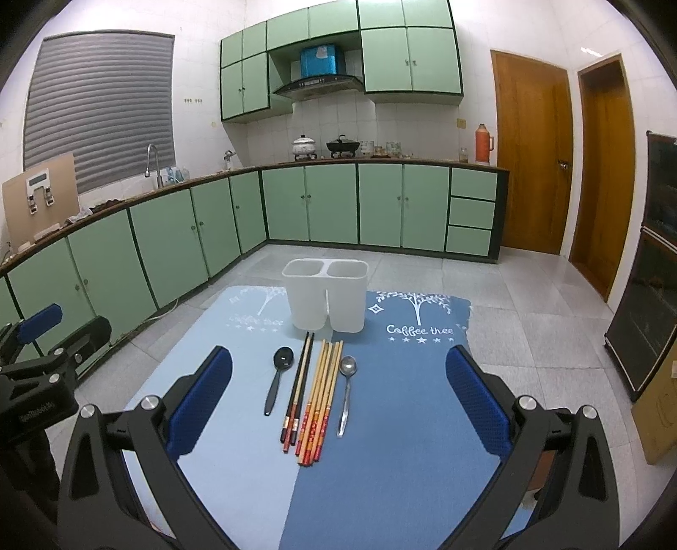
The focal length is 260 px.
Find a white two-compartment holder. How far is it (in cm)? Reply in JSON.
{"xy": [325, 293], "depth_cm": 46.8}
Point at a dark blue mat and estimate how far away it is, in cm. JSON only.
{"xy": [406, 422], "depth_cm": 30.6}
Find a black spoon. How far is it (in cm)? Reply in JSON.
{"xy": [277, 379], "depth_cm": 38.2}
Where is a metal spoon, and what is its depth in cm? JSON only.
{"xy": [345, 391], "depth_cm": 36.1}
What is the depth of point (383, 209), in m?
2.015
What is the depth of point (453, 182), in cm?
171.9
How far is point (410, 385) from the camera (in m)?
0.366
